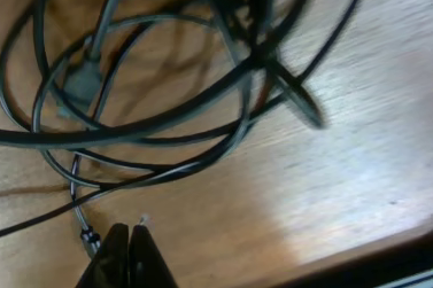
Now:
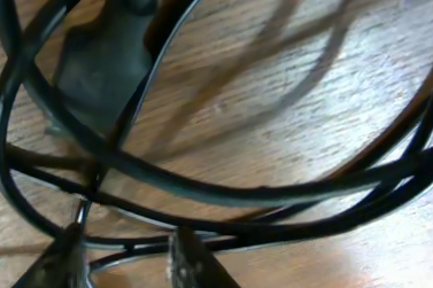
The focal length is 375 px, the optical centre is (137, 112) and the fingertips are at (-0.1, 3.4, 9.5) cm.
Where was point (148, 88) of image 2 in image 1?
[109, 92]
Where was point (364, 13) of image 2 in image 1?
[215, 55]
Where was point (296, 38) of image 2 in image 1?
[184, 67]
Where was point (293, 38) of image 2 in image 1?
[182, 67]
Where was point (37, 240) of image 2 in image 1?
[51, 183]
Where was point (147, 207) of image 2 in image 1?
[114, 158]
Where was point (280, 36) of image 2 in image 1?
[175, 66]
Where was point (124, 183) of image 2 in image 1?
[100, 144]
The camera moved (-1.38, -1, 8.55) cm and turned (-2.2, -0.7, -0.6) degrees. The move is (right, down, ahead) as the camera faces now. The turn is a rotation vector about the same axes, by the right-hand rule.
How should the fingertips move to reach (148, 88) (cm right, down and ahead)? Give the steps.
In image 1: (109, 92)
Lens distortion: small
Corrected for the turn = (109, 92) rotated by (2.2, 0.7, 0.6) degrees = (114, 77)
Parallax in x = 114 − 148 = -34 px
Pixels from centre = 114 − 137 = -23 px
Depth = (focal length × move right − pixels from centre × move ahead) / parallax = (375 × (-1.38) − (-23) × 8.55) / (-34) = (-517.5 − (-196.65)) / (-34) = -320.85 / (-34) = 9.4 cm
Right of the camera = (x − centre x) × depth / focal length = (148 − 137) × 9.4 / 375 = 0.3 cm
Down from the camera = (y − centre y) × depth / focal length = (88 − 112) × 9.4 / 375 = -0.6 cm
Offset = (right, down, depth) − fingertips = (0.3, -0.6, 9.4) − (-0.1, 3.4, 9.5) = (0.4, -4.0, -0.1) cm
Between the fingers? no
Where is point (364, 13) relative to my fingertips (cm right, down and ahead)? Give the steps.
In image 1: (215, 55)
Lens distortion: small
Corrected for the turn = (215, 55) rotated by (2.2, 0.7, 0.6) degrees = (221, 41)
Parallax in x = 221 − 364 = -143 px
Pixels from centre = 221 − 137 = 84 px
Depth = (focal length × move right − pixels from centre × move ahead) / parallax = (375 × (-1.38) − 84 × 8.55) / (-143) = (-517.5 − 718.2) / (-143) = -1235.7 / (-143) = 8.6 cm
Right of the camera = (x − centre x) × depth / focal length = (364 − 137) × 8.6 / 375 = 5.2 cm
Down from the camera = (y − centre y) × depth / focal length = (13 − 112) × 8.6 / 375 = -2.3 cm
Offset = (right, down, depth) − fingertips = (5.2, -2.3, 8.6) − (-0.1, 3.4, 9.5) = (5.3, -5.7, -0.9) cm
Between the fingers? no
